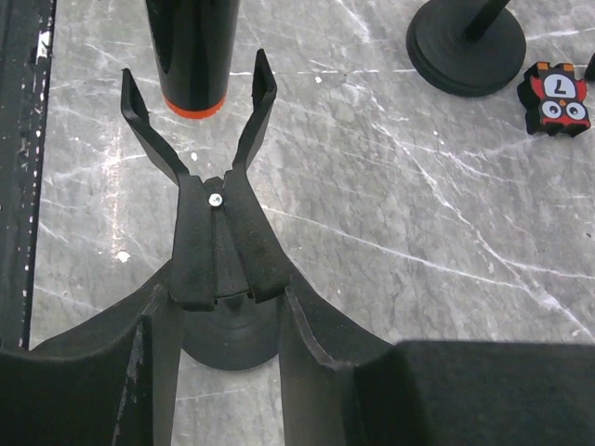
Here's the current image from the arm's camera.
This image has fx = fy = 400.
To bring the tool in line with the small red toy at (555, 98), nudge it right.
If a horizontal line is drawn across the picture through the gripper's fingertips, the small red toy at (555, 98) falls above it.
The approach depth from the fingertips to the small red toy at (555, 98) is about 0.25 m.
